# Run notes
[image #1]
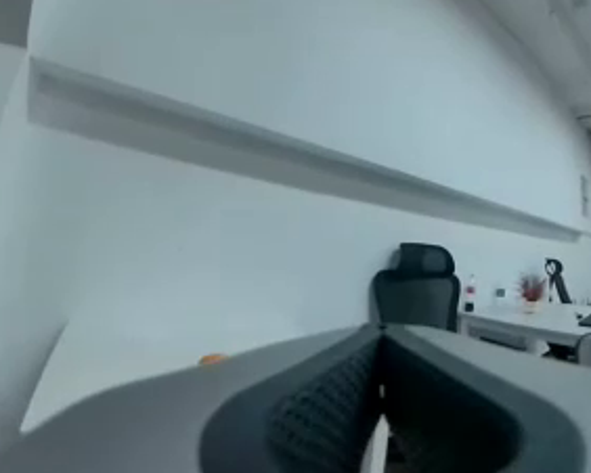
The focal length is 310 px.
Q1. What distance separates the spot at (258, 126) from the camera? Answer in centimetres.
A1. 104 centimeters

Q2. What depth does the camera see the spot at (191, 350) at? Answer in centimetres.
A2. 113 centimeters

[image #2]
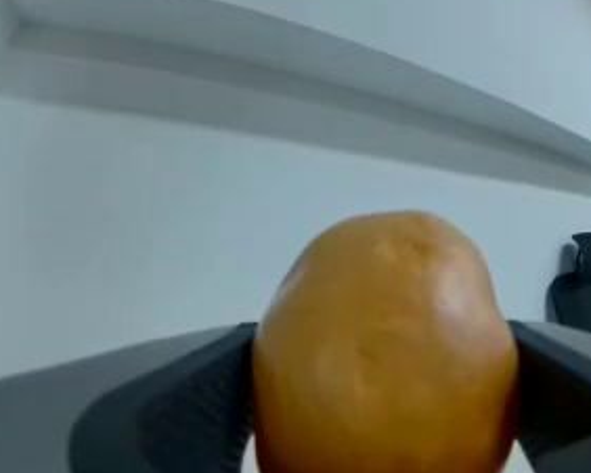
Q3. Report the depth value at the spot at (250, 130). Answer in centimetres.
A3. 57 centimeters

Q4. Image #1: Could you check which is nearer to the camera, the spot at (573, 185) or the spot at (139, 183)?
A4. the spot at (139, 183)

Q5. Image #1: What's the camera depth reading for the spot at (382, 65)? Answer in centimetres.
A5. 127 centimeters

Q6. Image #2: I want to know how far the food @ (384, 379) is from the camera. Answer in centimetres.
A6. 8 centimeters

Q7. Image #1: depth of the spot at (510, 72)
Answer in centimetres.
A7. 189 centimeters

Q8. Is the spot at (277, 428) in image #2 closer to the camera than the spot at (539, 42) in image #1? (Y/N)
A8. Y

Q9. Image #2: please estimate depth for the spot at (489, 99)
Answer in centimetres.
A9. 59 centimeters

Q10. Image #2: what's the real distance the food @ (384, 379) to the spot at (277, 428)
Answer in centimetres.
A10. 4 centimeters

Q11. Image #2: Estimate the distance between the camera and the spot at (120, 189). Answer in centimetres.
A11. 51 centimeters

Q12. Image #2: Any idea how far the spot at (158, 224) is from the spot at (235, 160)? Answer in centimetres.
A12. 17 centimeters

